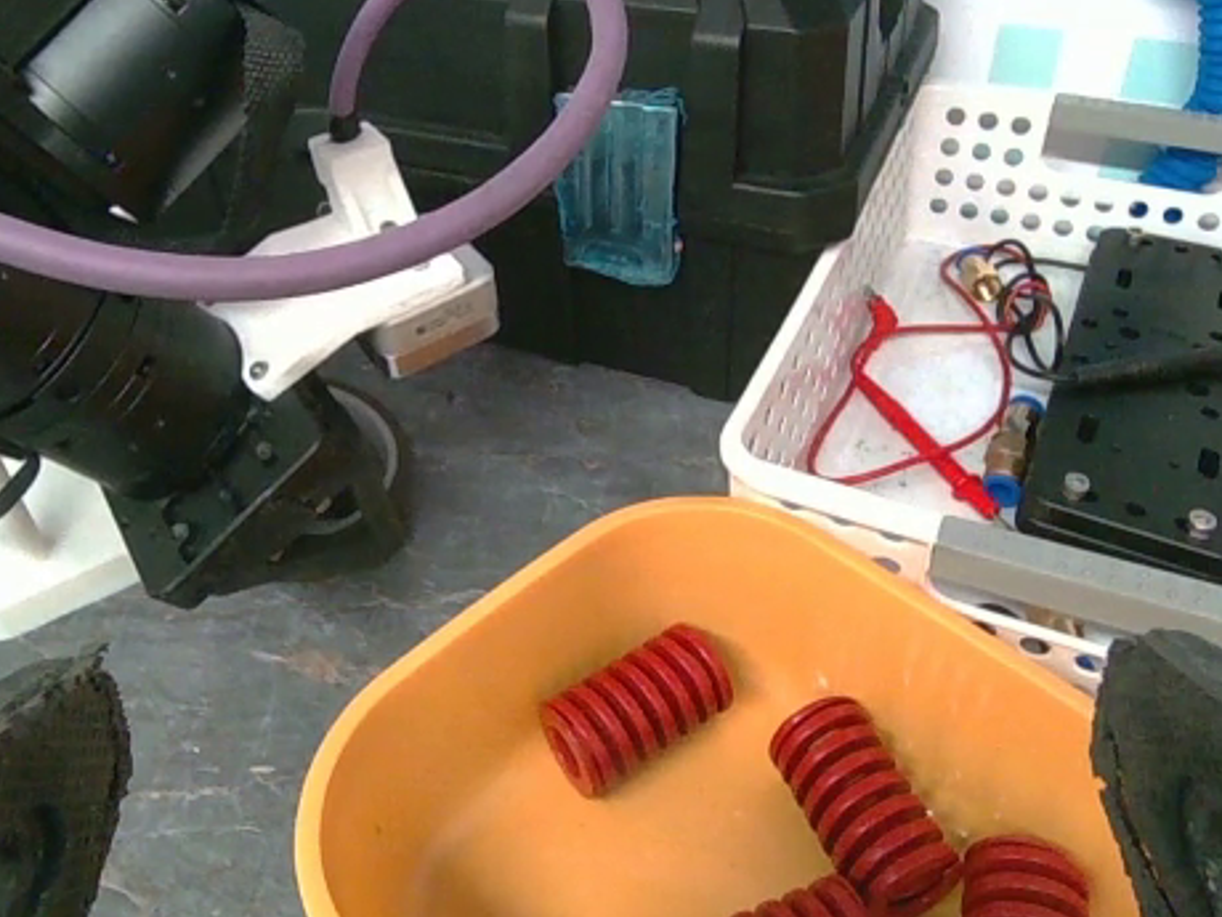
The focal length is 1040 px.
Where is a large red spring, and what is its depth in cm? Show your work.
Pixel: (877, 827)
Edge pixels: (818, 839), (907, 782)
Apparent size = √((907 - 818)² + (839 - 782)²) = 106 px
True size ≈ 2.8 cm
Depth = focal length × true size / apparent size = 1040 × 2.8 / 106 = 27.5 cm
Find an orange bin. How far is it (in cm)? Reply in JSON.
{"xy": [458, 865], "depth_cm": 27.9}
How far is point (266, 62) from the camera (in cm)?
23.4
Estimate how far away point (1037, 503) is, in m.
0.34
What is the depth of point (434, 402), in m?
0.45
